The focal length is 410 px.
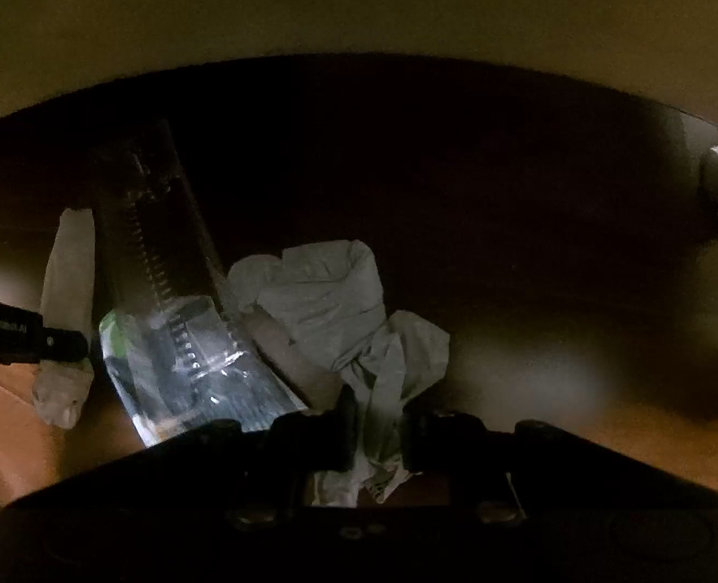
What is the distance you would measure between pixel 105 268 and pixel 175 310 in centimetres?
6.8

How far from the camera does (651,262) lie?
7.60 inches

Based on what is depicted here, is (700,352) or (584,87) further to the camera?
(584,87)

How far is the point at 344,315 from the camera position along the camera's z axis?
17.4 centimetres

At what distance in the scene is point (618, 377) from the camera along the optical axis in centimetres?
18.7

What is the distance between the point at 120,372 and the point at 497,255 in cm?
20.7

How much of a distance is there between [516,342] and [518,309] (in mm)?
18

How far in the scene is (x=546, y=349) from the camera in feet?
0.641

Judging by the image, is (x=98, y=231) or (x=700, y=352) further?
(x=98, y=231)

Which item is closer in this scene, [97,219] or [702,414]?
[702,414]

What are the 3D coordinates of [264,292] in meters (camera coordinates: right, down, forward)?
(-0.046, 0.001, 0.192)

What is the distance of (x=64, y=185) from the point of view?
26.6cm

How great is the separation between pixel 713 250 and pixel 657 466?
5.55 inches

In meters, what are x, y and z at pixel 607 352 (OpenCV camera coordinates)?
(0.135, 0.033, 0.190)

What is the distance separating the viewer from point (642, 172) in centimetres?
20.0

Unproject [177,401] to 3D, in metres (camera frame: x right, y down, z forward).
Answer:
(-0.088, 0.052, 0.176)

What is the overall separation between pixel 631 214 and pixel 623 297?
0.170ft

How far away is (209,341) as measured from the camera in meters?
0.194

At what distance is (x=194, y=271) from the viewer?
8.45 inches

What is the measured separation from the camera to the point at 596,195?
20.4 centimetres

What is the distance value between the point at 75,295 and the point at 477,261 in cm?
24.2
